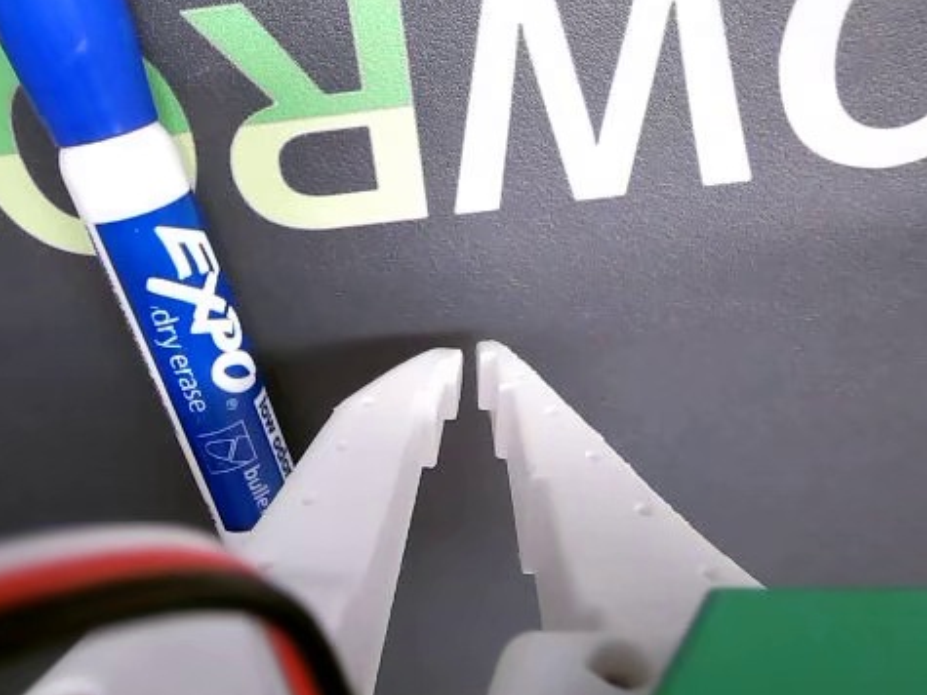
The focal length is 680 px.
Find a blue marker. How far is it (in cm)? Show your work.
Location: (149, 231)
Edges: (97, 245), (196, 200)
Apparent size = sqrt((196 - 97)^2 + (245 - 200)^2) = 109 px
True size ≈ 1.6 cm
Distance = focal length * true size / apparent size = 680 * 1.6 / 109 = 10.0 cm
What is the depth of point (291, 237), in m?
0.12
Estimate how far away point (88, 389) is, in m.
0.14
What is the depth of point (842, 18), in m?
0.10
